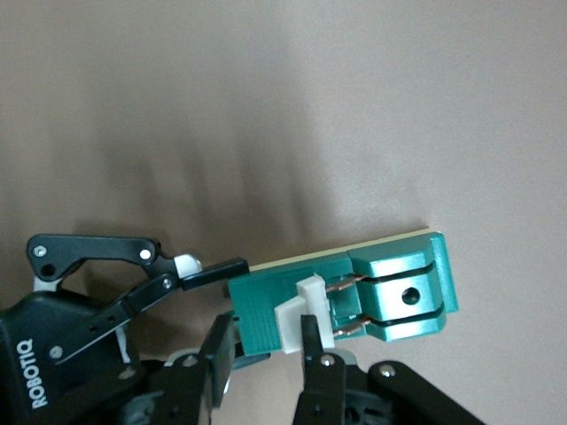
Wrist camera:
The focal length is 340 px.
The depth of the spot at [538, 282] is 20.3 centimeters.
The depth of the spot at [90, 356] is 16.7 centimeters.
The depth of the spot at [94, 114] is 21.4 centimeters.
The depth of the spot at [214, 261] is 21.4 centimeters.
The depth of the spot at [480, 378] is 20.8 centimeters.
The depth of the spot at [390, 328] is 16.3 centimeters.
